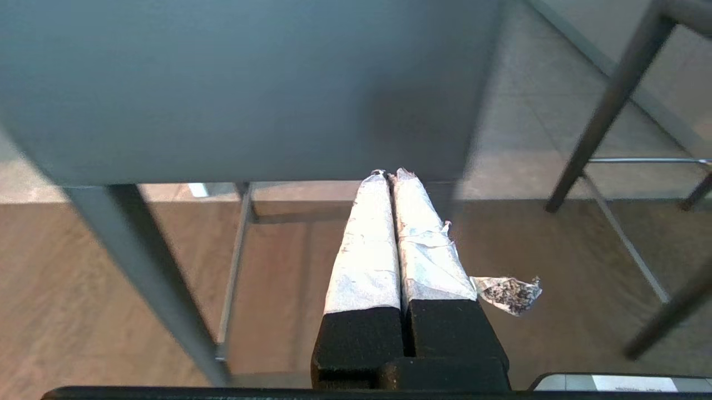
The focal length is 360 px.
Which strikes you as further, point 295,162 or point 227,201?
point 227,201

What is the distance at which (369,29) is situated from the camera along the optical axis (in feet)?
0.71

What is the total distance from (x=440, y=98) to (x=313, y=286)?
0.69 m

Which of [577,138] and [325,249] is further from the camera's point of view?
[577,138]

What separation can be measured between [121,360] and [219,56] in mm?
777

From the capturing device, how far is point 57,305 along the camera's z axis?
0.83 m

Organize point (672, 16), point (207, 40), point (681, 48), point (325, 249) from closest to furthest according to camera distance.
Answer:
point (207, 40), point (672, 16), point (325, 249), point (681, 48)

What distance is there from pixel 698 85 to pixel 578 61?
663mm

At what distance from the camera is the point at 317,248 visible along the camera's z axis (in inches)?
37.08

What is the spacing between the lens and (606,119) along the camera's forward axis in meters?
0.78

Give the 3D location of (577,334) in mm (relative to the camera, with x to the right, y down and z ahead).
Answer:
(483, 282, 776)

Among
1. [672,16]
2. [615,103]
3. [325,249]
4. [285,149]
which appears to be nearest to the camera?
[285,149]

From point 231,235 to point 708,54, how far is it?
4.910 feet

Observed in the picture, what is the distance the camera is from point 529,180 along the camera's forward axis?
44.19 inches

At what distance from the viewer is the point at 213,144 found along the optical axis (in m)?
0.28

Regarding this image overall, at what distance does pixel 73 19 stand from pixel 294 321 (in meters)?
0.70

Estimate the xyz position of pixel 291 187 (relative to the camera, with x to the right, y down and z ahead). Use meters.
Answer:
(-0.195, -0.054, 1.103)

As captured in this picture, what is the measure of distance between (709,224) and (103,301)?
62.27 inches

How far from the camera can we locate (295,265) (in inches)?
35.62

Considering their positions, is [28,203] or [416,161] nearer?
[416,161]

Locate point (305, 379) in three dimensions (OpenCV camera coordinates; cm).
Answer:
(-10.1, 35.2, 72.4)

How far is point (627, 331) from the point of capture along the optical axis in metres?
0.78

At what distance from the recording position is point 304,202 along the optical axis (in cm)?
105.4
